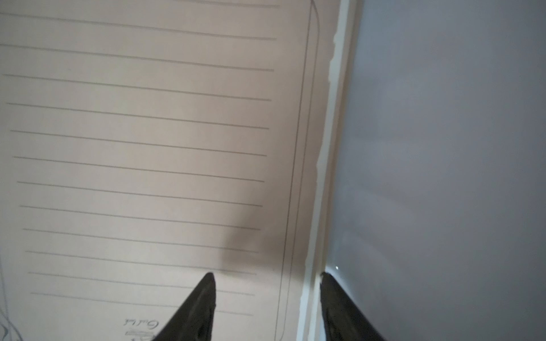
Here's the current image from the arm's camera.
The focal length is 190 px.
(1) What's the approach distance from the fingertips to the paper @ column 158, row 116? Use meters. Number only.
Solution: 0.03
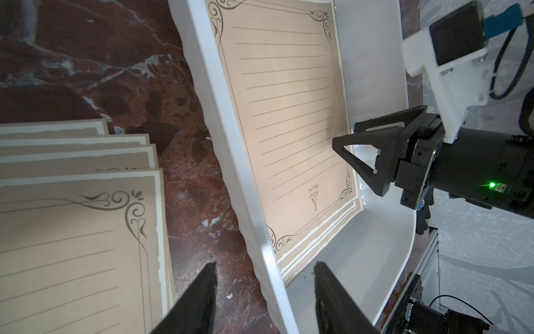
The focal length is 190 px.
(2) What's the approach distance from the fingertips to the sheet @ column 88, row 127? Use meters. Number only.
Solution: 0.05
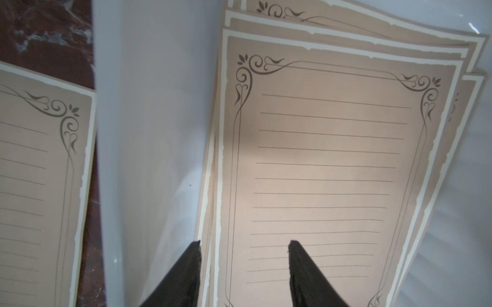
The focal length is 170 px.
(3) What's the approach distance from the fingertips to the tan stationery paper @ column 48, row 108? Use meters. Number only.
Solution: 0.05
